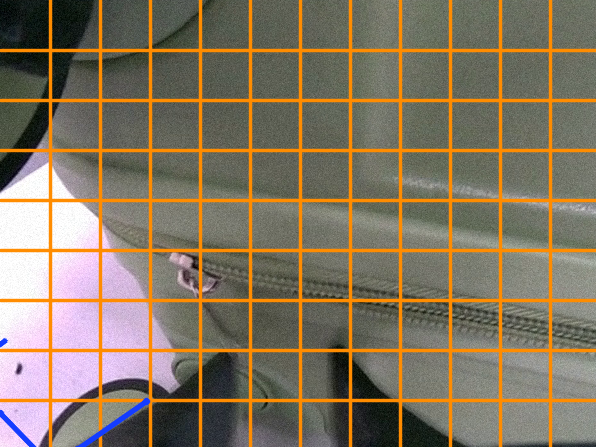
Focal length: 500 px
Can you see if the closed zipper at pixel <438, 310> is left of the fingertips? no
